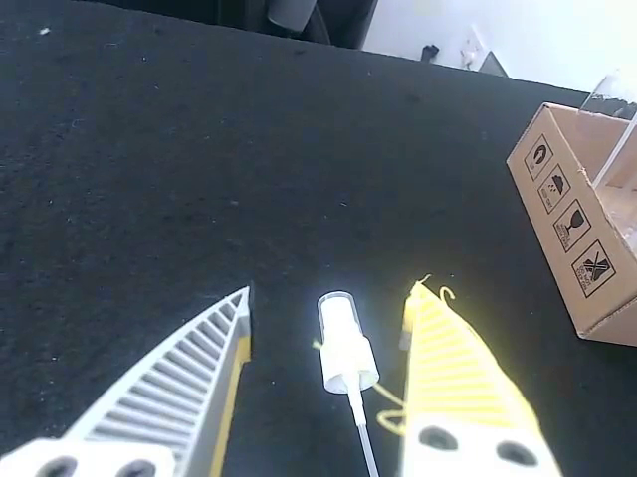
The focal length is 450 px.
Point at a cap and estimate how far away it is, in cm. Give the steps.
Position in the image: (345, 350)
Endpoints: (329, 391), (378, 378)
Apparent span = sqrt((378 - 329)^2 + (391 - 378)^2) = 51 px
Physical span: about 2.1 cm
Distance from the camera = focal length * physical span / apparent span = 450 * 2.1 / 51 = 18.5 cm
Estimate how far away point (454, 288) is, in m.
0.255
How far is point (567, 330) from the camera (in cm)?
25.0
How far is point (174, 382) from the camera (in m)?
0.096
